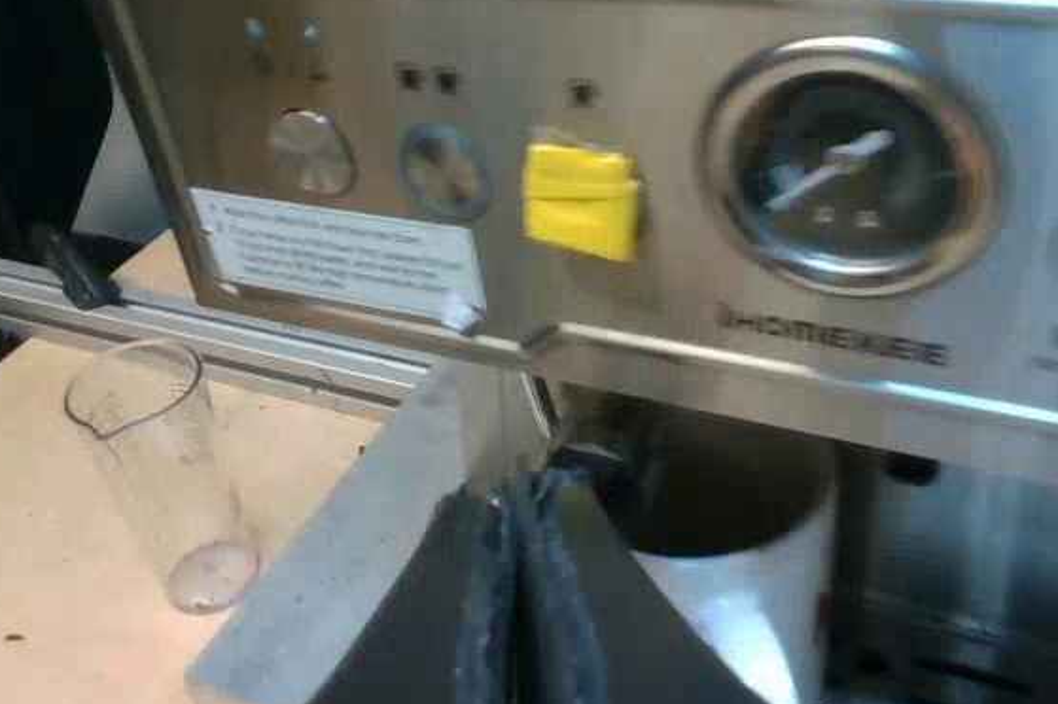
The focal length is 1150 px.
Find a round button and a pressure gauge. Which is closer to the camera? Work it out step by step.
Round button: pixel (307, 142), depth ≈ 22.8 cm
Pressure gauge: pixel (850, 165), depth ≈ 18.9 cm
Compare the depths: 18.9 < 22.8
Answer: pressure gauge
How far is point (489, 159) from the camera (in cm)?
21.5
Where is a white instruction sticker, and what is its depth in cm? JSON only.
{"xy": [366, 260], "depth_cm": 23.9}
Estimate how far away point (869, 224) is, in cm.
19.4
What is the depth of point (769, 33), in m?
0.182
